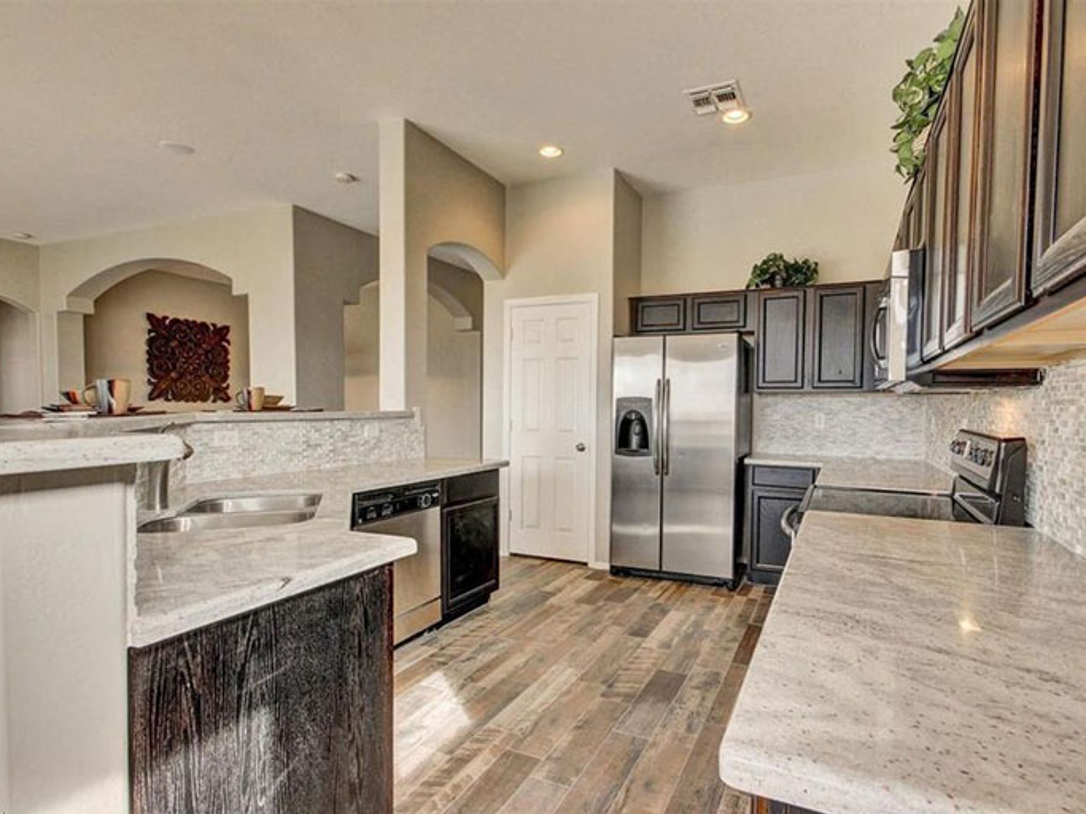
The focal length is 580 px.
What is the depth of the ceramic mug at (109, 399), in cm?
214.8
